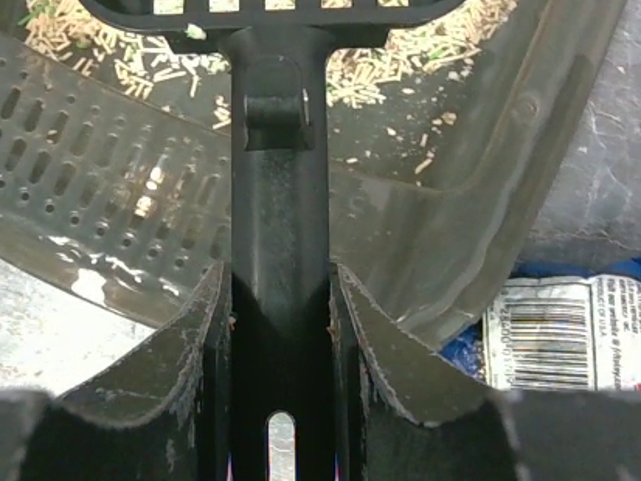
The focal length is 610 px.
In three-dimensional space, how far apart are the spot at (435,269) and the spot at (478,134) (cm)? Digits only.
10
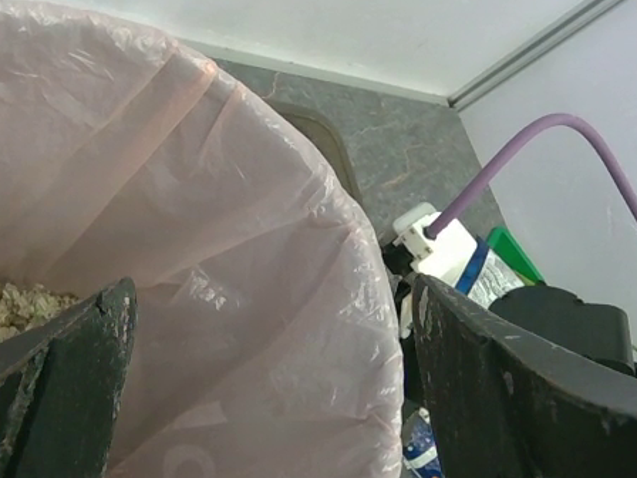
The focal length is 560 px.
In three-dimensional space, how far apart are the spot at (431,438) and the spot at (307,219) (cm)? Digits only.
40
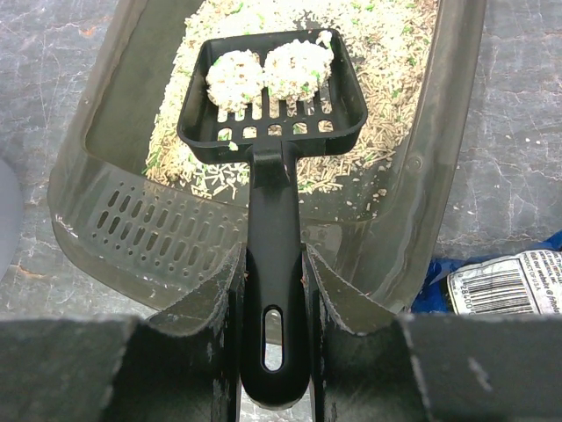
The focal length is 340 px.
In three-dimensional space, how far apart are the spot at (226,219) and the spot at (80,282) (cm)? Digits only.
17
